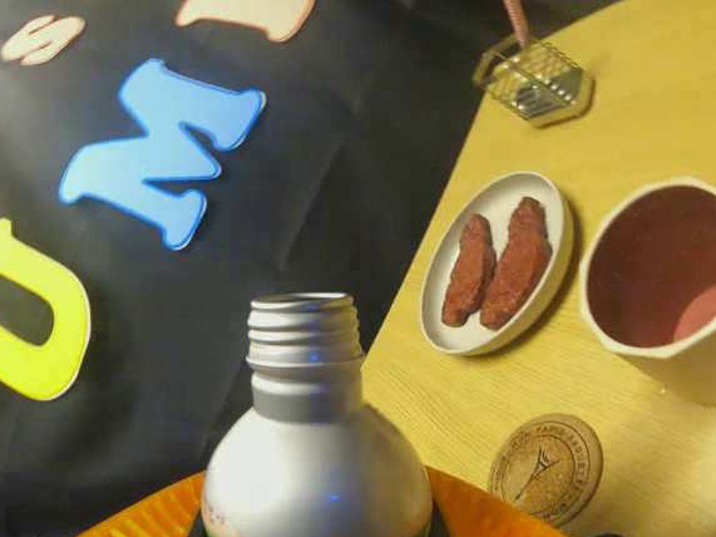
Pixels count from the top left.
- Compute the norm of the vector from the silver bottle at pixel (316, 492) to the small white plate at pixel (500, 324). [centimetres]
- ~29.4cm
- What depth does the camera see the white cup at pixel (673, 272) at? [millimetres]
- ~163mm
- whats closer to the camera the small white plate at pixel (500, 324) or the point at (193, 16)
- the small white plate at pixel (500, 324)
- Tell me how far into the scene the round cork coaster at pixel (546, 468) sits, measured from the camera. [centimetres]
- ~21.6cm
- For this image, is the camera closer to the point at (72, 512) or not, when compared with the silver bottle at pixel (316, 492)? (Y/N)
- N
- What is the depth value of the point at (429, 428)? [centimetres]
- ~34.6cm
